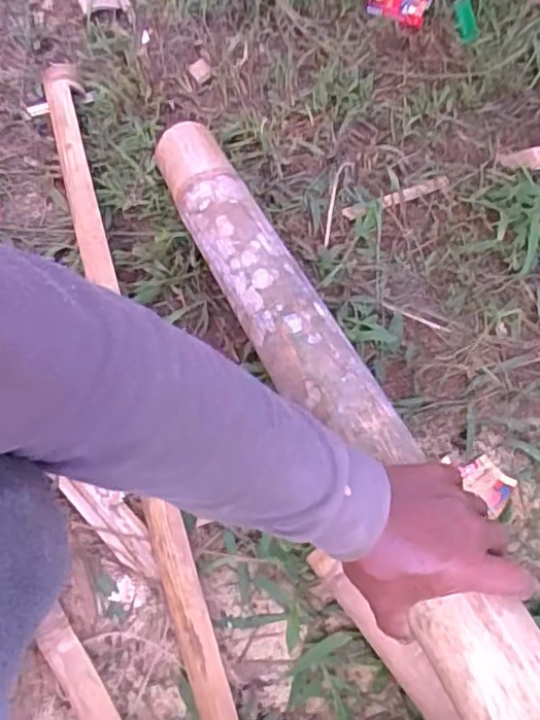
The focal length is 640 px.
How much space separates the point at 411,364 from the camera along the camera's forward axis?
27.99 inches

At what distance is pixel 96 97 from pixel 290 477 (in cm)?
68.2

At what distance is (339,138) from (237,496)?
2.149 feet

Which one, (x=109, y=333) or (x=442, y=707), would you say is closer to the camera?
(x=109, y=333)

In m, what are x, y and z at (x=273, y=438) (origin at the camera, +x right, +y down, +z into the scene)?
(0.002, 0.041, 0.336)

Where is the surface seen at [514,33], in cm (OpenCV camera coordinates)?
(40.1, -53.5, 106.8)

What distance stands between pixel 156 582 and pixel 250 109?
61.9 cm

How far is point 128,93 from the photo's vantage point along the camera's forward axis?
2.805 ft

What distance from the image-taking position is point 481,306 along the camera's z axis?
0.770 m

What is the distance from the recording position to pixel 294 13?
1031mm

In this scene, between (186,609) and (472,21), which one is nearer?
(186,609)

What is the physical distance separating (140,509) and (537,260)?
565mm

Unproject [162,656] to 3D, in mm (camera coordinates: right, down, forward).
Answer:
(-94, 259, 553)

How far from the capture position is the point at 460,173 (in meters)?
0.890

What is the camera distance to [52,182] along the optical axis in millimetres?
771

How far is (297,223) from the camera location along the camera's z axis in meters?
0.789

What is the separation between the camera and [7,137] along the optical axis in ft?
2.644

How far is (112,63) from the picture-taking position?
0.895 metres

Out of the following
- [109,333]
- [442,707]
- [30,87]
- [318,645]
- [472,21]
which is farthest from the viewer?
[472,21]

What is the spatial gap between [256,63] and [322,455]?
0.759m

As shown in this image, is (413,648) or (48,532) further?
(413,648)

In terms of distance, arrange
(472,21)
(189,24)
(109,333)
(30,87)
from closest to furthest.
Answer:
(109,333), (30,87), (189,24), (472,21)

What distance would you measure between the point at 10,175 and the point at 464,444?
61.1 cm
